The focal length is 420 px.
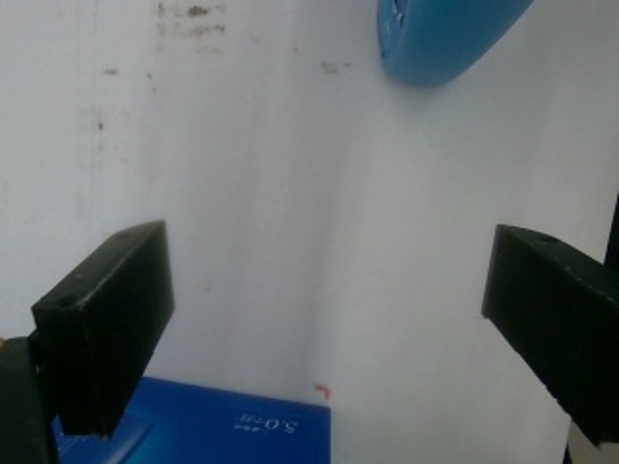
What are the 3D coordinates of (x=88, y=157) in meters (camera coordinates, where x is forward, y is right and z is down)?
(0.241, -0.131, -0.044)

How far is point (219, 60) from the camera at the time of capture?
232 mm

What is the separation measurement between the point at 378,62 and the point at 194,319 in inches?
7.14

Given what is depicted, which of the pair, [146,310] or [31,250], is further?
[31,250]

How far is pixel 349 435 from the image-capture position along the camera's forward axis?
0.256 meters

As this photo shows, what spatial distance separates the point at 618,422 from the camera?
7.1 cm

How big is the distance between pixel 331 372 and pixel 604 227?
0.172 meters

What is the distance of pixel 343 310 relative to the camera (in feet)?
0.808

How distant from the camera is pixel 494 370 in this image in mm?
248

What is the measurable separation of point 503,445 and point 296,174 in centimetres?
20.1

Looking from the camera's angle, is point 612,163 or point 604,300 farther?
point 612,163

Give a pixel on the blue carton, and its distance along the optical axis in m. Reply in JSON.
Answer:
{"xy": [196, 426], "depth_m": 0.217}

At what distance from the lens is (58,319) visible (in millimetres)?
64

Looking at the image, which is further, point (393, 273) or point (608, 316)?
point (393, 273)

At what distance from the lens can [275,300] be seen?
24.7cm

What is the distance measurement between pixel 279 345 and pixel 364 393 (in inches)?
2.30

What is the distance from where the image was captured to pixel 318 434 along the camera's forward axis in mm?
225

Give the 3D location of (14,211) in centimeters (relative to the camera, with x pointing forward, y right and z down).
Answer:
(24.7, -18.2, -1.2)
